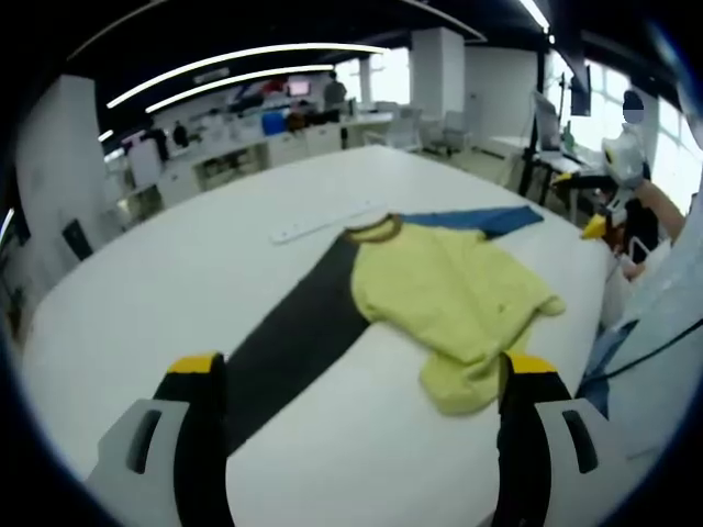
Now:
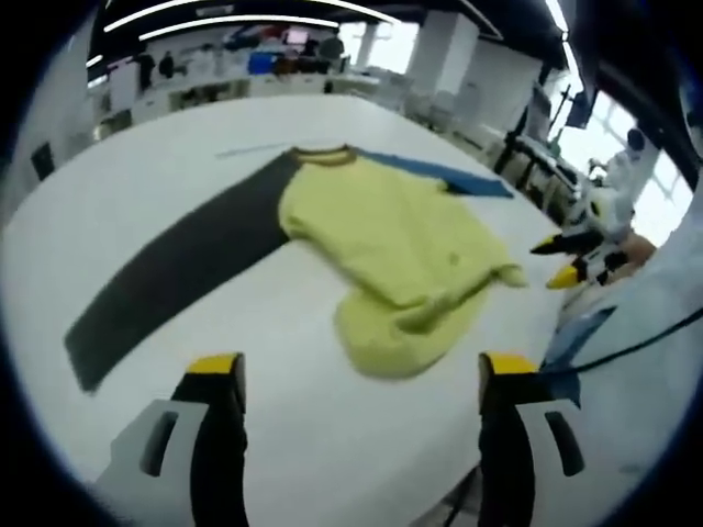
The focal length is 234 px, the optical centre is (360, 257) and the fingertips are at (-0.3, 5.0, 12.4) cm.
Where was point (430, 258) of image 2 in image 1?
[483, 313]
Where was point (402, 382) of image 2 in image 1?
[474, 418]
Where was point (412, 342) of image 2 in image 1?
[478, 386]
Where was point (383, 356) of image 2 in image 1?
[461, 402]
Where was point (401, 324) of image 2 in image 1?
[470, 376]
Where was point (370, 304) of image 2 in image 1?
[445, 365]
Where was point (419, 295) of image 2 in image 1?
[480, 353]
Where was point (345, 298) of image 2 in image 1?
[425, 364]
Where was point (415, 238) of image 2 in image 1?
[468, 298]
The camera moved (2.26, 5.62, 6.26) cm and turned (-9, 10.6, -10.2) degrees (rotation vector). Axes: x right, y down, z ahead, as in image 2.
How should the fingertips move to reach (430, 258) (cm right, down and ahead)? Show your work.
Match in image 1: (483, 313)
Lens distortion: too large to triangulate
Depth: about 26.2 cm
Right of the camera: about 8.1 cm
Down from the camera: about 0.1 cm
From the fingertips = (right, down, depth) - fingertips = (8.1, 0.1, 26.2) - (-0.3, 5.0, 12.4) = (8.4, -4.9, 13.8) cm
If I closed now, would that point be between the fingertips? no
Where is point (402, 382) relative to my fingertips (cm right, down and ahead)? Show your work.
Match in image 1: (474, 418)
Lens distortion: too large to triangulate
Depth: about 17.3 cm
Right of the camera: about 3.6 cm
Down from the camera: about 10.5 cm
From the fingertips = (right, down, depth) - fingertips = (3.6, 10.5, 17.3) - (-0.3, 5.0, 12.4) = (3.9, 5.5, 4.9) cm
If I closed now, would that point be between the fingertips? no
